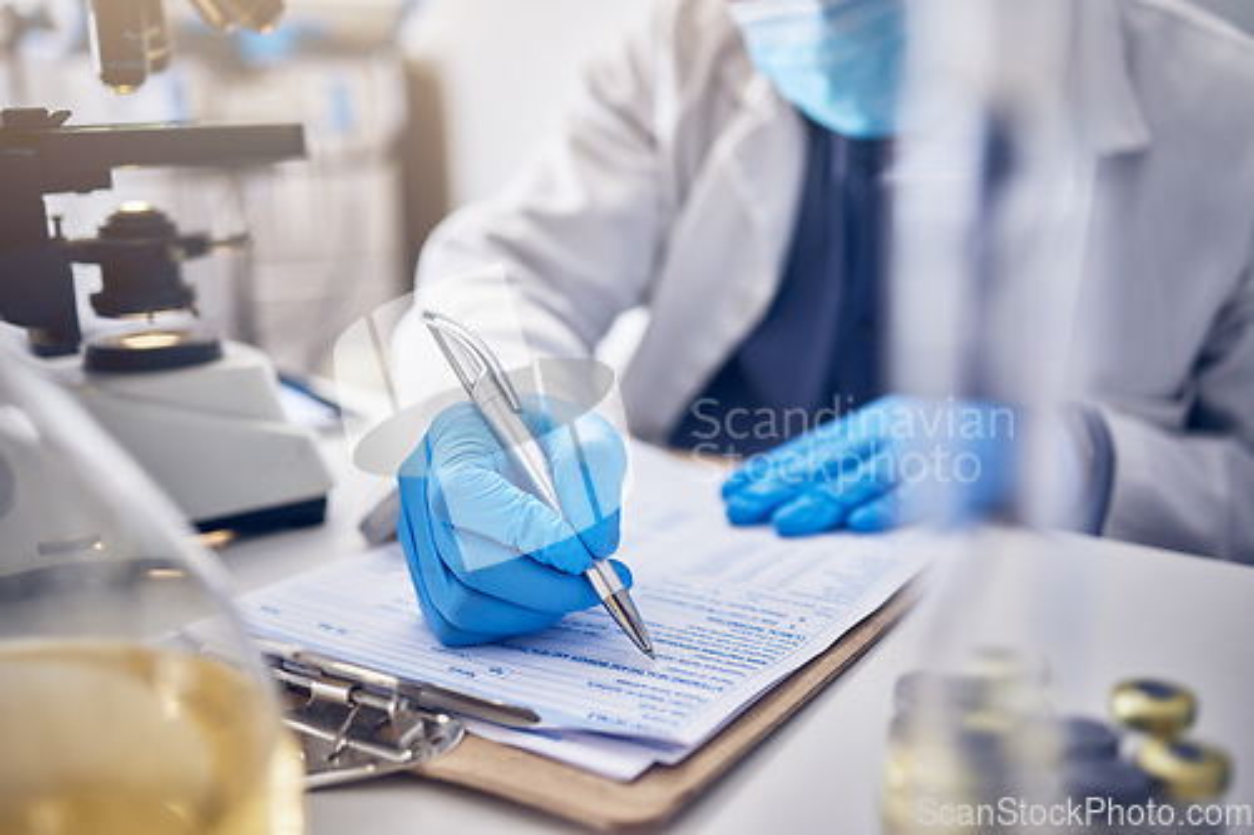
Query: What's the distance between the metal clipboard clip at [372, 715] and the blue latex glove at [884, 470] (metres)?
Result: 0.297 m
Query: What's the distance between the metal pen at [525, 452] and the clipboard at [658, 781] (metres)?
Result: 0.129 m
Query: Compute the real length of the metal pen at [525, 452]. Report lengths in metres.
Result: 0.147 m
Query: Which is farther away in this picture, the blue latex glove at [884, 470] or the white paper form at [588, 658]?
Result: the blue latex glove
